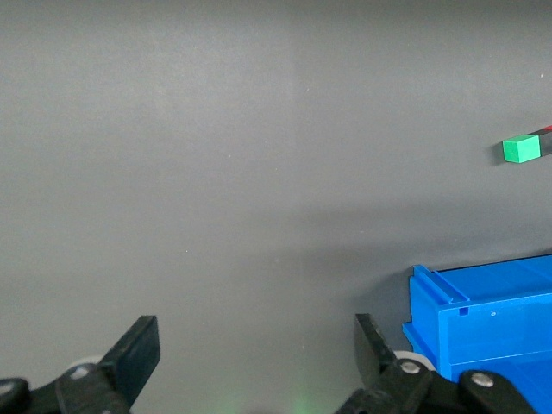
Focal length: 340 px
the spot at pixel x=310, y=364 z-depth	25.5 in
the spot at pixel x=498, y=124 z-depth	21.8 in
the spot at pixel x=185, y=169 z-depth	21.9 in
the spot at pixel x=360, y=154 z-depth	22.0 in
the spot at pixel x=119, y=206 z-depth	22.3 in
